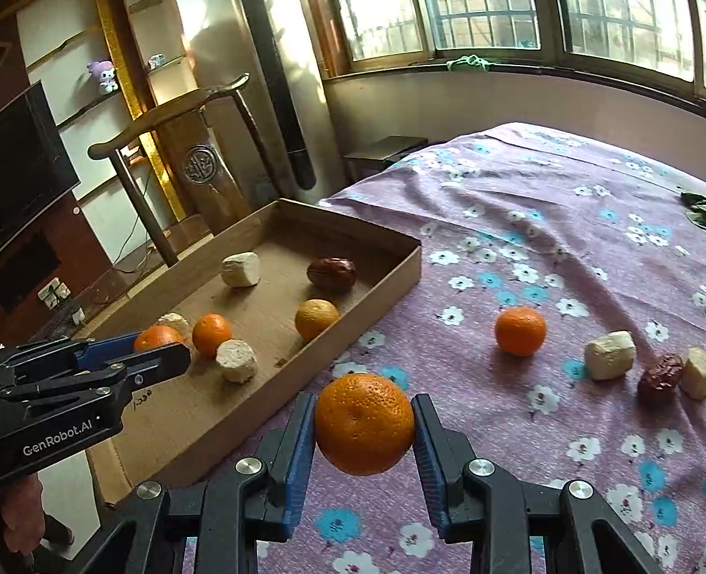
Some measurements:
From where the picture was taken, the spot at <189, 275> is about 34.3 cm away.
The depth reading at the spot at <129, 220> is 171.3 cm.
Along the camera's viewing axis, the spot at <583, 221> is 31.4 cm out.
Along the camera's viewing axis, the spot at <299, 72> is 159.5 cm out.
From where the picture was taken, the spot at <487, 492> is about 6.0 cm away.
